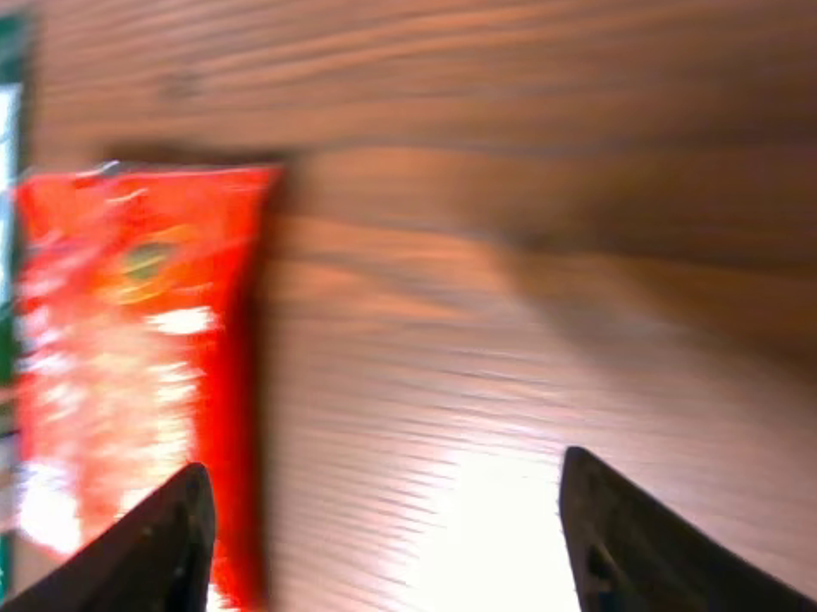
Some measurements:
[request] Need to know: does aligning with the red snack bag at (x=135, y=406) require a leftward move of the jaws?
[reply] yep
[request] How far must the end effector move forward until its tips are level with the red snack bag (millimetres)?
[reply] 77 mm in the pointing direction.
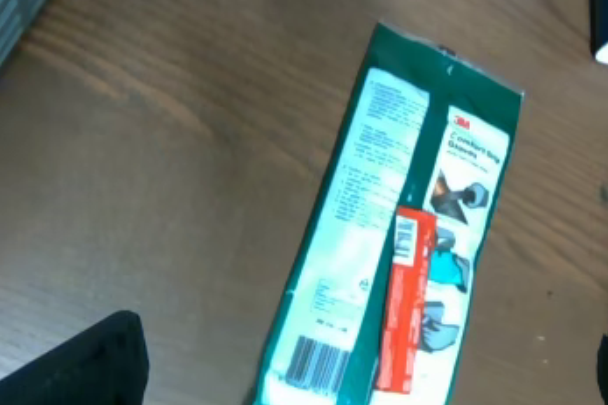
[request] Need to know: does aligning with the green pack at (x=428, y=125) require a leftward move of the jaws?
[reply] nope
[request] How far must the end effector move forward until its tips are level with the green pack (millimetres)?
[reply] 323 mm in the pointing direction.
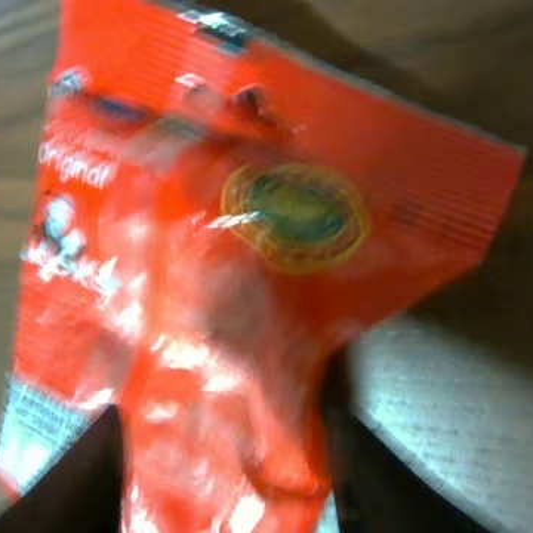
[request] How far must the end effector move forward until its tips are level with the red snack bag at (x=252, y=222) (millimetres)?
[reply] 19 mm in the pointing direction.
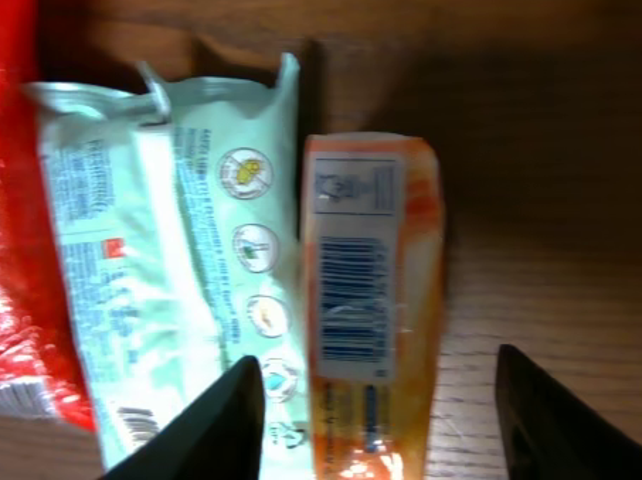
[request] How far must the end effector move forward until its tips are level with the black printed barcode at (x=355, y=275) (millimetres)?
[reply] 6 mm in the pointing direction.
